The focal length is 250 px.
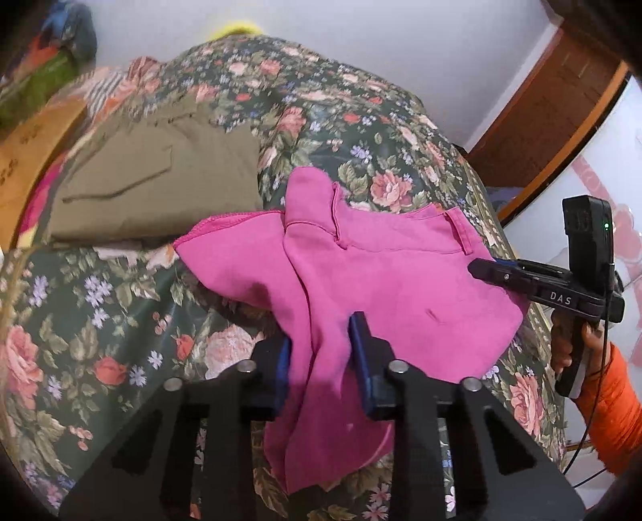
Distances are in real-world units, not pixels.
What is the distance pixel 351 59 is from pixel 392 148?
1.35 metres

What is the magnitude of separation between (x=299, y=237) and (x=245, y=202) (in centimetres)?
8.1

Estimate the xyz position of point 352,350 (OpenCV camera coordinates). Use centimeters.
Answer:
(1.2, 3.9, 9.9)

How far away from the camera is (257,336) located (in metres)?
0.14

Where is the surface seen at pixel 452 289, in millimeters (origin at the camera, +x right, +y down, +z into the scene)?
(102, 24, 176)

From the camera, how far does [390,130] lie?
31.2 cm

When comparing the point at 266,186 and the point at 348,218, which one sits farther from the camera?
the point at 266,186

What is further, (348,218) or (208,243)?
(348,218)

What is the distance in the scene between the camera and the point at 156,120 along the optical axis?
205 mm

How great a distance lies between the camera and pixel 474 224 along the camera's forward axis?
0.34 m

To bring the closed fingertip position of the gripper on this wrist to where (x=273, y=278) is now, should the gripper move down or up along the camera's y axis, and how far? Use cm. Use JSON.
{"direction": "up", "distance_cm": 2.5}

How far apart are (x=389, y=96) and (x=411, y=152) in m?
0.23

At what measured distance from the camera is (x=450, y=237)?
0.22 meters

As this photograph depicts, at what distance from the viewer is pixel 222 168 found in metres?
0.20

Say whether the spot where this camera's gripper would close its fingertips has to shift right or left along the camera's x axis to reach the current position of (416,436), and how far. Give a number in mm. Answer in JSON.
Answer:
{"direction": "right", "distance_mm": 24}

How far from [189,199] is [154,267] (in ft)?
0.20

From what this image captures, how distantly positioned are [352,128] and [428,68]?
1.63 m

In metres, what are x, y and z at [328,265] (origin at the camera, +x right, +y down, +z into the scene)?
(0.004, 0.004, 0.140)

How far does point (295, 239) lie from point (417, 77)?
182.8cm

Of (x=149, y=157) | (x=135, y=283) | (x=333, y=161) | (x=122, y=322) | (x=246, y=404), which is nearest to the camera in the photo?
(x=246, y=404)

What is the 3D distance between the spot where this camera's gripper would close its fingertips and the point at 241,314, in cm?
5.1

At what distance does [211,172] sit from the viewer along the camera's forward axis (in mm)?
195

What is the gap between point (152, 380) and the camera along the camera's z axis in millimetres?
118

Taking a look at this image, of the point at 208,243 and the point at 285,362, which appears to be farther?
the point at 208,243

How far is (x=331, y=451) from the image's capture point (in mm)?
82

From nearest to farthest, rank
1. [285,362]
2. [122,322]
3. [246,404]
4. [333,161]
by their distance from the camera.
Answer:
[246,404] → [285,362] → [122,322] → [333,161]

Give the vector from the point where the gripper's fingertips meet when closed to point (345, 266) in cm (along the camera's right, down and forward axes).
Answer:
(1.4, -3.0, 1.5)
